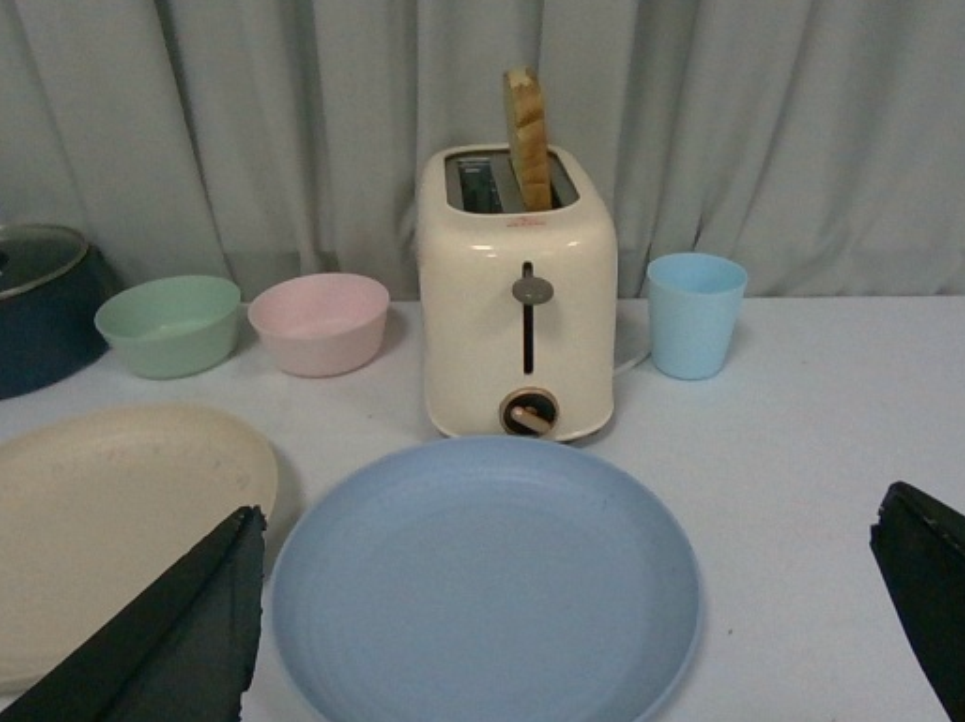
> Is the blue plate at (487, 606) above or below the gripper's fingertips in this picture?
Below.
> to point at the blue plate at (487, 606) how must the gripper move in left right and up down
Left: 0.4 cm; down: 25.6 cm.
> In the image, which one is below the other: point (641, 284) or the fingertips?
The fingertips.
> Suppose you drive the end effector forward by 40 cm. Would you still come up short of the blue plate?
Nope.
